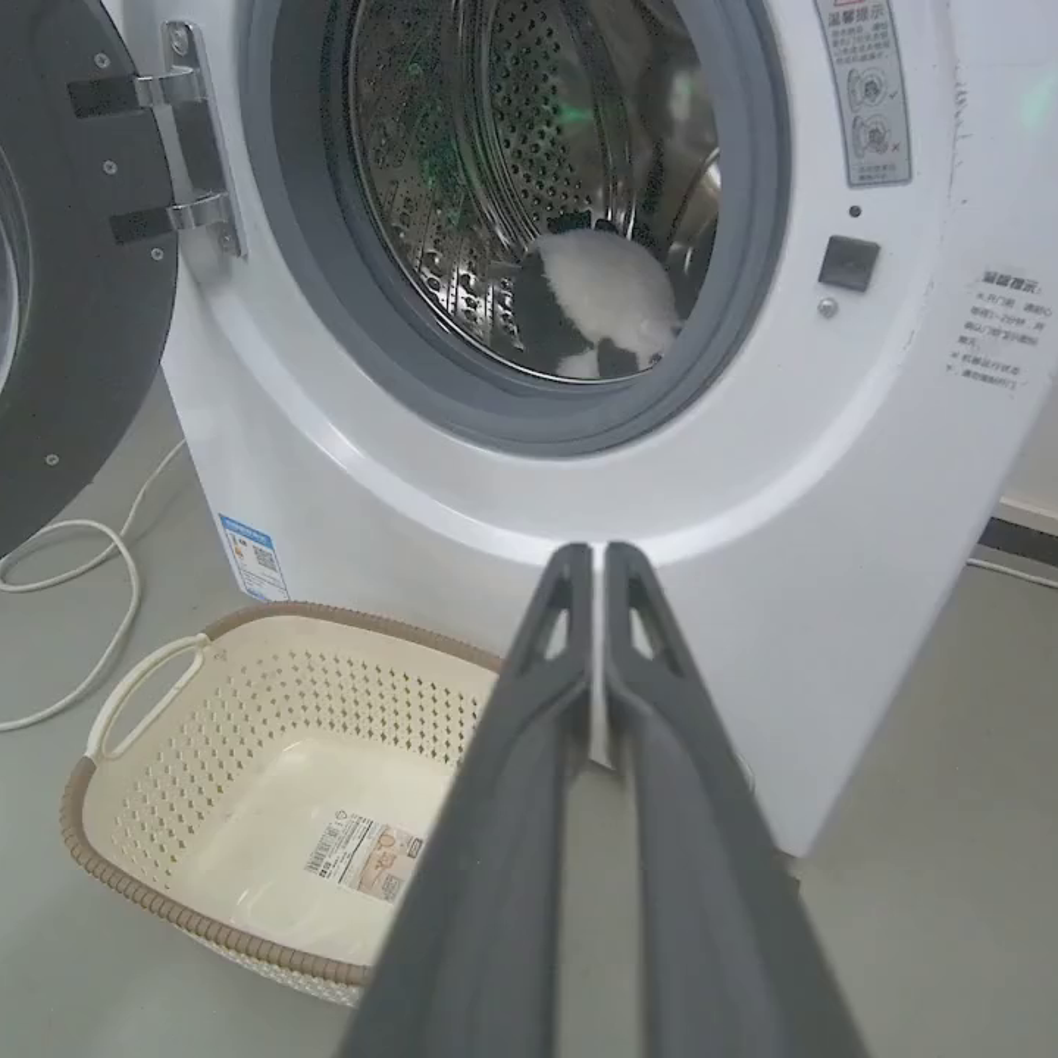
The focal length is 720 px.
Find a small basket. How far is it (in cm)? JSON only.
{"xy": [252, 810], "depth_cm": 60.6}
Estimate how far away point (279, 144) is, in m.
0.441
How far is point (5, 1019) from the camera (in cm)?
48.4
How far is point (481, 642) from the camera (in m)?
0.595
